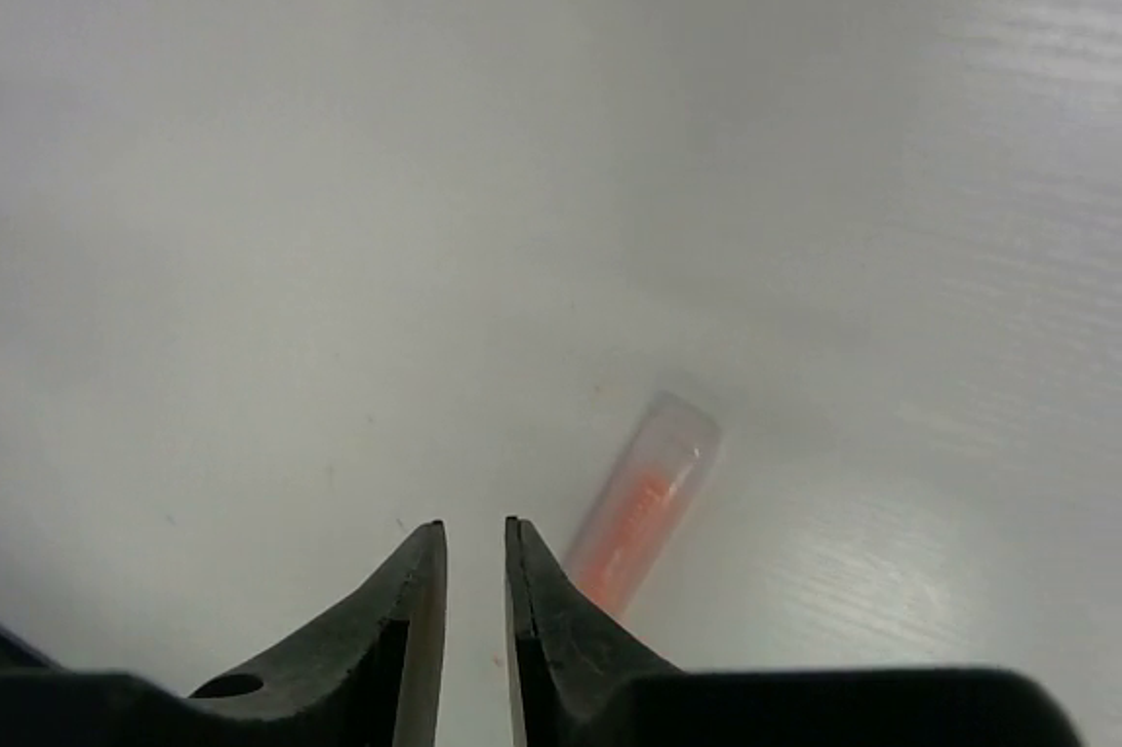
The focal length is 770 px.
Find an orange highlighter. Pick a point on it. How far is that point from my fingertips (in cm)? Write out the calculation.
Where the fingertips would meet: at (474, 538), depth ≈ 14.9 cm
Orange highlighter: at (660, 472), depth ≈ 24.9 cm
Forward = object depth - fingertip depth = 24.9 - 14.9 = 10.0 cm
Right of the fingertips ≈ 5.6 cm
Down from the fingertips ≈ -0.8 cm
Total distance = √(forward² + right² + down²) = √(10.0² + 5.6² + (-0.8)²) = 11.5 cm
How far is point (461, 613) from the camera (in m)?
0.30
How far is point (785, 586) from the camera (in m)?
0.24
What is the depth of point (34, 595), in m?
0.46
